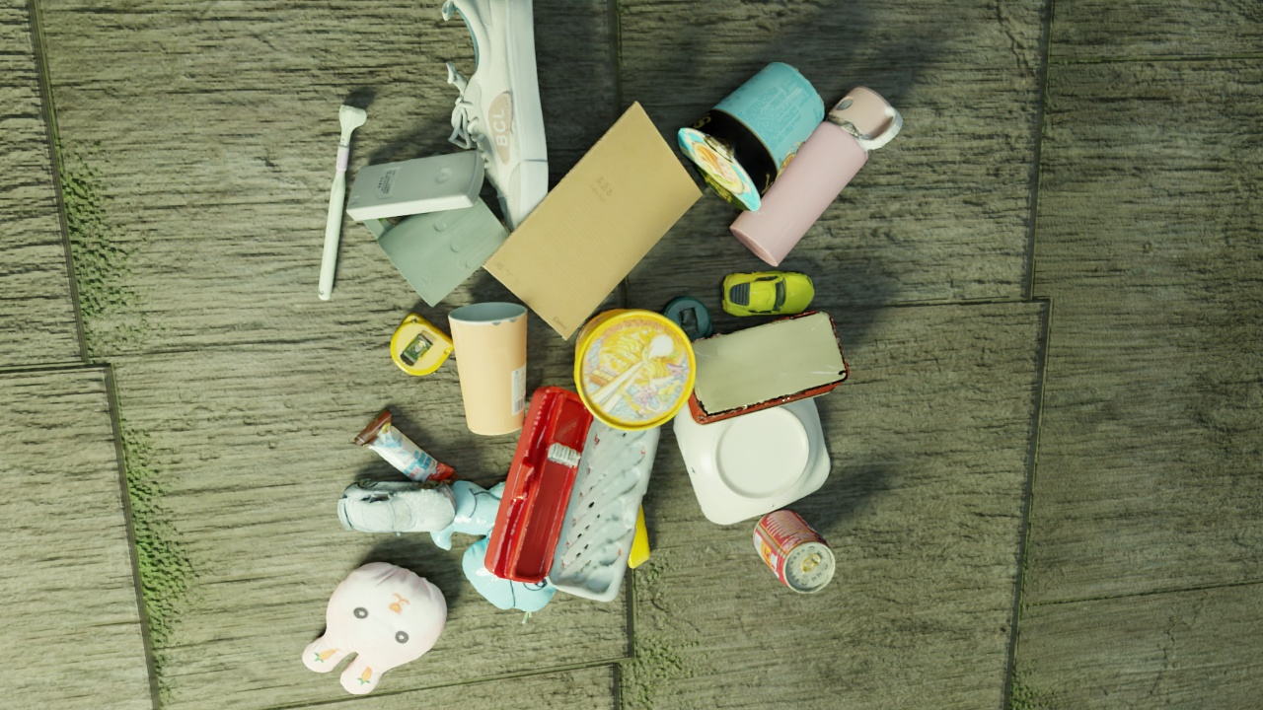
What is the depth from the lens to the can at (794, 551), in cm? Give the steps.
Edge pixels: (764, 516), (824, 587)
Real size parallel to the image plane ≈ 10.4 cm
Apparent size = √((824 − 764)² + (587 − 516)²) = 93 px
Focal length ≈ 910 px
Distance from the camera = focal length × real size ÷ apparent size = 910 × 10.4 ÷ 93 = 101.8 cm
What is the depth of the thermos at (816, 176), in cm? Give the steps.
Edge pixels: (885, 99), (749, 250)
Real size parallel to the image plane ≈ 21.0 cm
Apparent size = √((885 − 749)² + (250 − 99)²) = 203 px
Distance from the camera = focal length × real size ÷ apparent size = 910 × 21.0 ÷ 203 = 94.1 cm
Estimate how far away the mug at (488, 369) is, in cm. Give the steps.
Edge pixels: (489, 302), (489, 436)
Real size parallel to the image plane ≈ 13.6 cm
Apparent size = 436 − 302 = 134 px
Distance from the camera = focal length × real size ÷ apparent size = 910 × 13.6 ÷ 134 = 92.4 cm
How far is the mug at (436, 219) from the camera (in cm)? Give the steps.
Edge pixels: (364, 167), (464, 282)
Real size parallel to the image plane ≈ 14.8 cm
Apparent size = √((464 − 364)² + (282 − 167)²) = 152 px
Distance from the camera = focal length × real size ÷ apparent size = 910 × 14.8 ÷ 152 = 88.6 cm
